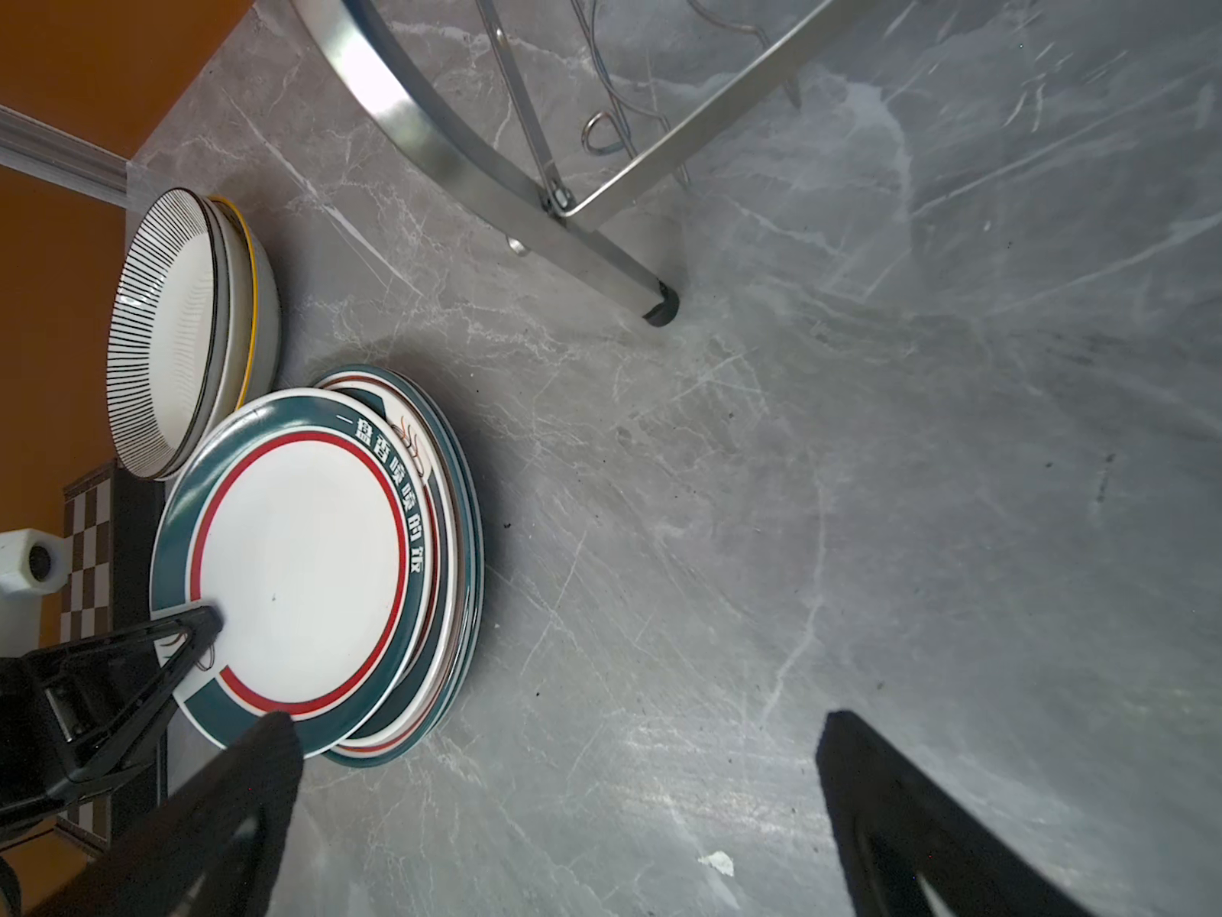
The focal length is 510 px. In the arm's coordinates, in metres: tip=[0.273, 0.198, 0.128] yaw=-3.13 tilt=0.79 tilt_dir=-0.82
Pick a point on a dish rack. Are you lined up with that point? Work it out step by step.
Dish rack: pixel (550, 224)
Spot straight below the gripper: (750, 620)
Gap right in the picture ~ -0.030 m
Gap up in the picture ~ 0.115 m
Picture right, in the arm's axes = (cos(yaw), sin(yaw)) = (cos(-3.13), sin(-3.13)) = (-1.000, -0.012)
Picture up, in the arm's axes = (-sin(yaw), cos(yaw)) = (0.012, -1.000)
Move = gap right * picture right + gap up * picture up = -0.030 * (-1.000, -0.012) + 0.115 * (0.012, -1.000) = (0.031, -0.115) m
Target = tip + move = (0.273, 0.198) + (0.031, -0.115) = (0.304, 0.083) m
Distance to move = sqrt(0.031**2 + (-0.115)**2) = 0.119 m
Lined up (within 0.02 m)? 0.119 >= 0.02, so no
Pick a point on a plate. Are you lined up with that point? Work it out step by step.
Plate: pixel (295, 536)
Spot straight below the gripper: (750, 620)
Gap right in the picture ~ -0.253 m
Gap up in the picture ~ 0.020 m
Picture right, in the arm's axes = (cos(yaw), sin(yaw)) = (cos(-3.13), sin(-3.13)) = (-1.000, -0.012)
Picture up, in the arm's axes = (-sin(yaw), cos(yaw)) = (0.012, -1.000)
Move = gap right * picture right + gap up * picture up = -0.253 * (-1.000, -0.012) + 0.020 * (0.012, -1.000) = (0.253, -0.017) m
Target = tip + move = (0.273, 0.198) + (0.253, -0.017) = (0.526, 0.181) m
Distance to move = sqrt(0.253**2 + (-0.017)**2) = 0.254 m
Lined up (within 0.02 m)? 0.254 >= 0.02, so no
